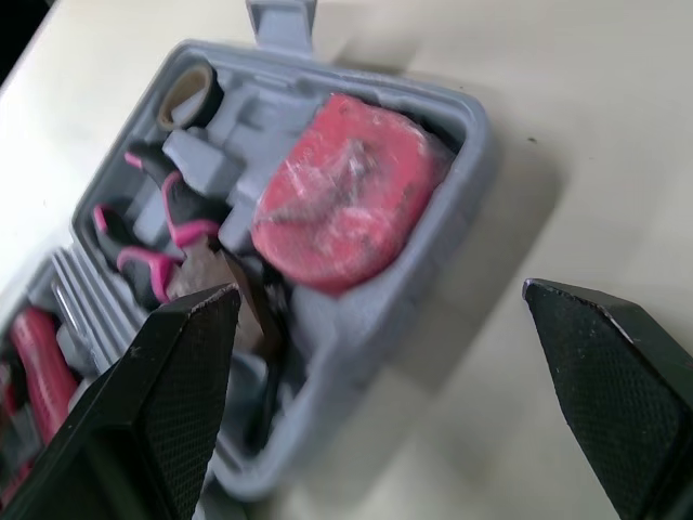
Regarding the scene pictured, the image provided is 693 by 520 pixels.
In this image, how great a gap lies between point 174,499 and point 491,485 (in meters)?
0.065

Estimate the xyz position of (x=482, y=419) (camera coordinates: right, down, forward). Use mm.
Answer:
(31, 36, 97)

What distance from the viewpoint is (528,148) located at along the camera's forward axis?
0.109 metres

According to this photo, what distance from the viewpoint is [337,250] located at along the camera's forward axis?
0.109 metres

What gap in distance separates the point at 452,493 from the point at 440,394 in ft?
0.071

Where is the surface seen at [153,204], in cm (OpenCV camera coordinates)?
(-9.7, -2.8, 21.0)

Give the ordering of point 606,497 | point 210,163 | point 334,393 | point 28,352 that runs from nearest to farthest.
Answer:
point 606,497, point 334,393, point 210,163, point 28,352

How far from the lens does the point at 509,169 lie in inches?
4.31

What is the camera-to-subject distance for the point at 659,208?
3.57 inches

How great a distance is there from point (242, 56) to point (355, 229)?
12.0 cm

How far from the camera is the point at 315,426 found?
0.104m

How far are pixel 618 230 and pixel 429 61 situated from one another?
0.271 feet

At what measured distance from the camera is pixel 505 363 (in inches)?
3.85

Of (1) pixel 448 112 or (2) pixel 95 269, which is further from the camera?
(2) pixel 95 269

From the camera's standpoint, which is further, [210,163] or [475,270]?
[210,163]

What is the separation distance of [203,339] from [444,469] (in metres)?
0.063

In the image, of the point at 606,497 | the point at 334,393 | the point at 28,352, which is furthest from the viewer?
the point at 28,352

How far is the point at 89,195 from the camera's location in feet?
0.749

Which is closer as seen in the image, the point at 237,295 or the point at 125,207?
the point at 237,295

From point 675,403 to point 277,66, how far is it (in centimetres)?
15.7

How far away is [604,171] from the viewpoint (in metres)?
0.099

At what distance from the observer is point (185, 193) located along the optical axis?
0.180 metres

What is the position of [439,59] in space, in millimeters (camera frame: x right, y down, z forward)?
(30, -66, 138)
